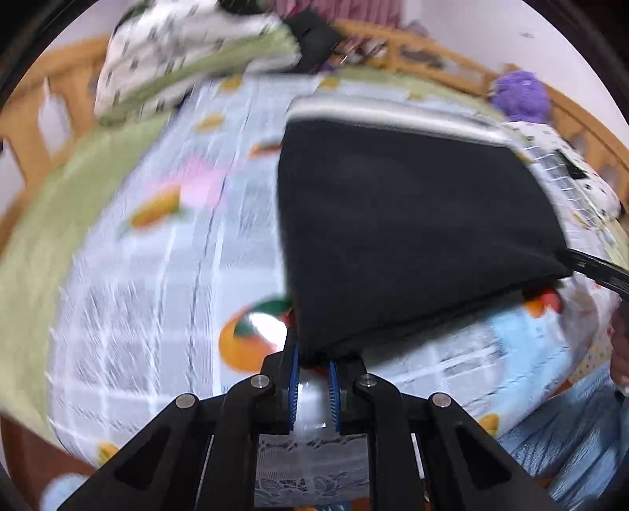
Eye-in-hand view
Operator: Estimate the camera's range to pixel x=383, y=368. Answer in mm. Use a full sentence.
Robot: In this image, the depth of pixel x=383, y=368 is roughly 126 mm.
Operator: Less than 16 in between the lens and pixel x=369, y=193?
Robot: yes
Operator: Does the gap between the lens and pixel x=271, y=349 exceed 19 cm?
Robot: no
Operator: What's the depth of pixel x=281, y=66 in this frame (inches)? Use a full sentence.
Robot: The z-distance from the camera to pixel x=281, y=66 is 19.0 in.
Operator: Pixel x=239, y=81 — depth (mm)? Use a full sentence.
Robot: Pixel x=239, y=81 lies at roughly 455 mm from the camera.
